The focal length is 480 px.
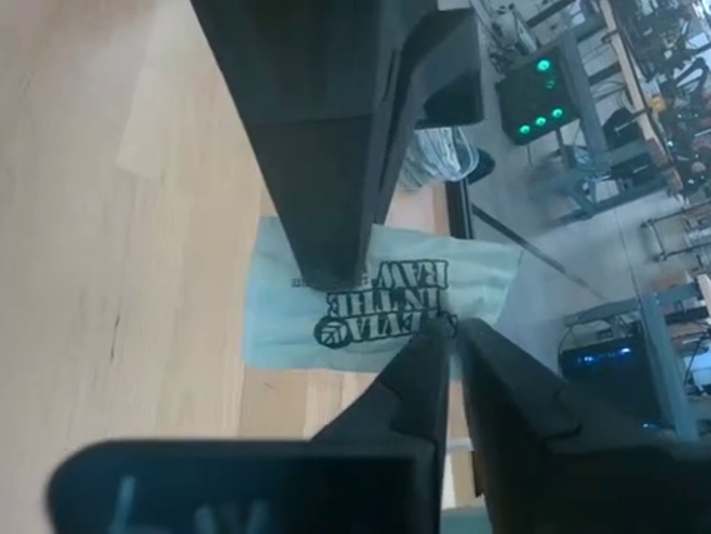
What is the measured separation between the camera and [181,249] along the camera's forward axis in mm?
290

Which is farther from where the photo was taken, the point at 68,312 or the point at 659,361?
the point at 659,361

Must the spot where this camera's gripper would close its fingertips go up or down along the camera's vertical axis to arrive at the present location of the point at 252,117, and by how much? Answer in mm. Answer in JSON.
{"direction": "up", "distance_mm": 48}

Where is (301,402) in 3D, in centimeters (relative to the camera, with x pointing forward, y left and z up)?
(31.7, 3.4, -8.8)

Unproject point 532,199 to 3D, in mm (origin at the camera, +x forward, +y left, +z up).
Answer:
(3145, -1191, 453)

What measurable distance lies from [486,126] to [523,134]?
388 mm

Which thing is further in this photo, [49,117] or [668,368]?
[668,368]

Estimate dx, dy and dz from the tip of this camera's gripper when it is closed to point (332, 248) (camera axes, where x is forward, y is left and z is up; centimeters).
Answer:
(-0.1, 2.5, 2.2)

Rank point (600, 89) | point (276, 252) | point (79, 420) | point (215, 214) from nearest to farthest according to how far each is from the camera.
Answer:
1. point (276, 252)
2. point (79, 420)
3. point (215, 214)
4. point (600, 89)

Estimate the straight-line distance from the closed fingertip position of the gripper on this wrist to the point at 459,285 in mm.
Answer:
15

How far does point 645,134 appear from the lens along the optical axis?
9.160ft

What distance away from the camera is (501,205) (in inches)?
107.72

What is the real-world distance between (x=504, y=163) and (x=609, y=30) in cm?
126.6

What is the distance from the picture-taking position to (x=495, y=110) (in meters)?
3.148

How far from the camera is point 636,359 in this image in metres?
2.391

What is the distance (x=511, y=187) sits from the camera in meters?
2.944

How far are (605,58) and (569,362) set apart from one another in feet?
7.024

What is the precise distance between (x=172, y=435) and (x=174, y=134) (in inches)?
7.04

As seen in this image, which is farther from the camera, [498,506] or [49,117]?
[49,117]

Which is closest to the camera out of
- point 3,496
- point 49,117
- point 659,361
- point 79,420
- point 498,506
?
point 498,506

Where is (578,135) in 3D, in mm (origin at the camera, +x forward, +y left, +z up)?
(3167, -1528, 899)

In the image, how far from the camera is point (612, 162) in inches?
114.56

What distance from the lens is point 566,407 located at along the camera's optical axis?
65 mm

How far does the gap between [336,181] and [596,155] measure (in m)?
3.287

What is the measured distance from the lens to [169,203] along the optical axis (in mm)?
293

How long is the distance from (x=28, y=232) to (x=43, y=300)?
0.109 ft

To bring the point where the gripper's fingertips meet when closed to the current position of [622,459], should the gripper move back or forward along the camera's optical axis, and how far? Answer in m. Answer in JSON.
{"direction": "back", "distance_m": 0.067}
